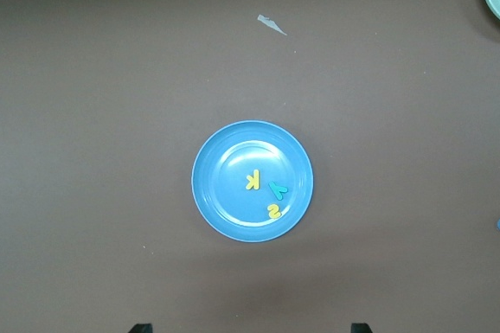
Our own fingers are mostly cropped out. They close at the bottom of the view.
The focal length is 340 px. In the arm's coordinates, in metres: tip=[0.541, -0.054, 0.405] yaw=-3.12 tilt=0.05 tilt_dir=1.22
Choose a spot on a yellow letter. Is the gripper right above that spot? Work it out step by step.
Yellow letter: pixel (253, 179)
Spot straight below the gripper: (272, 210)
Offset right in the picture ≈ -0.031 m
Offset up in the picture ≈ 0.052 m
Picture right, in the arm's axes = (cos(yaw), sin(yaw)) = (cos(-3.12), sin(-3.12)) = (-1.000, -0.022)
Picture up, in the arm's axes = (-sin(yaw), cos(yaw)) = (0.022, -1.000)
Move = offset right × picture right + offset up × picture up = -0.031 × (-1.000, -0.022) + 0.052 × (0.022, -1.000) = (0.032, -0.051) m
Goal = tip + move = (0.541, -0.054) + (0.032, -0.051) = (0.573, -0.105) m
Distance to move = √(0.032² + (-0.051)²) = 0.060 m
Lined up (within 0.02 m)? 0.060 ≥ 0.02, so no
